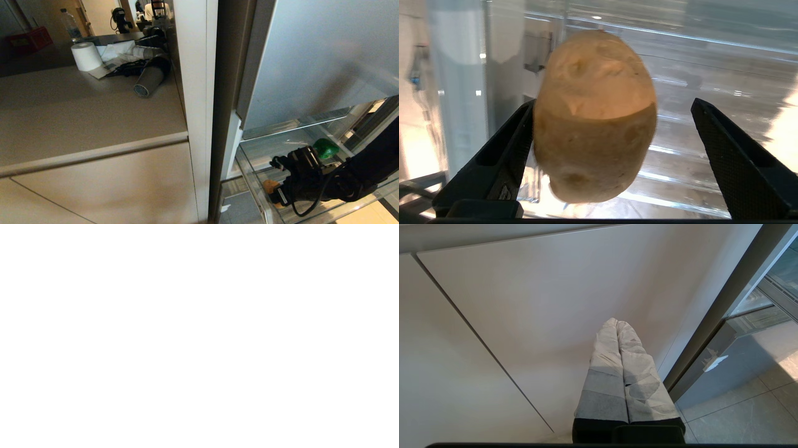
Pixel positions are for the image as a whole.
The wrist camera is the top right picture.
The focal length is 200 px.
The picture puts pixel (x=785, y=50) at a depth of 5.5 in.
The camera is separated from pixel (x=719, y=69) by 5.9 in.
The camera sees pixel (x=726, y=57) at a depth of 5.7 in.
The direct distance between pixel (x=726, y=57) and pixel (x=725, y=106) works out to 1.6 in.
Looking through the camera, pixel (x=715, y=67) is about 5.9 in away.
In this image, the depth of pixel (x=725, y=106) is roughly 6.4 in.
